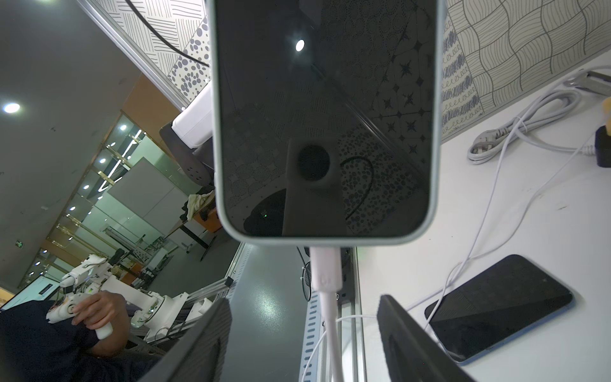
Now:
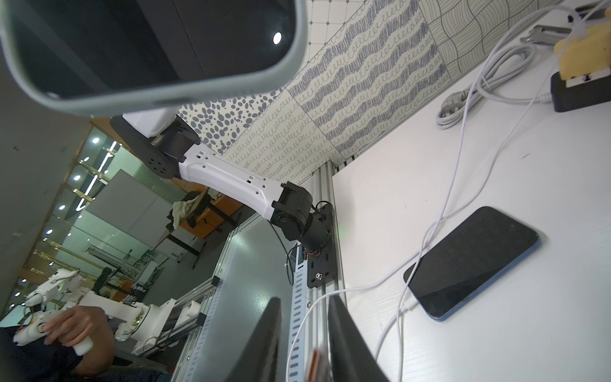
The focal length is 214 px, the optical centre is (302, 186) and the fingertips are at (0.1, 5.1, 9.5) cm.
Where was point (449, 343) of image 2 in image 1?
out of view
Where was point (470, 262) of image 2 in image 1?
[495, 306]
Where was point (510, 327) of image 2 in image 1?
out of view
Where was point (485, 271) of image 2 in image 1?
[512, 321]
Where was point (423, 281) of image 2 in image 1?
[445, 321]
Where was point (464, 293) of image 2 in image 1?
[489, 341]
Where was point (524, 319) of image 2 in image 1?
[554, 380]
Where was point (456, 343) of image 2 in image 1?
out of view
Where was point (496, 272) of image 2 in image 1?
[526, 326]
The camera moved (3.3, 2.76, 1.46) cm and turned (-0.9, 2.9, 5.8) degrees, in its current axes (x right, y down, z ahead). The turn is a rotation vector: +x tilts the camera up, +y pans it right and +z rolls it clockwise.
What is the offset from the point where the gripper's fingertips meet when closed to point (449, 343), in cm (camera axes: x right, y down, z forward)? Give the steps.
Match in image 1: out of view, so can't triangulate
Estimated depth ≈ 23.8 cm
Right of the camera ≈ 16.4 cm
Down from the camera ≈ 16.3 cm
Offset = (right, down, depth) - fingertips = (16.4, 16.3, 23.8) - (0.1, 5.1, 9.5) = (16.3, 11.2, 14.3) cm
If I closed now, would that point be between the fingertips? no
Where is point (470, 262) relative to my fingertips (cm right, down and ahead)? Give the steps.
Match in image 1: (495, 306)
Lens distortion: small, but non-square pixels can throw off triangulation
Estimated depth ≈ 26.3 cm
Right of the camera ≈ 20.7 cm
Down from the camera ≈ 8.7 cm
Offset = (right, down, depth) - fingertips = (20.7, 8.7, 26.3) - (0.1, 5.1, 9.5) = (20.6, 3.6, 16.8) cm
If I closed now, would that point be between the fingertips? no
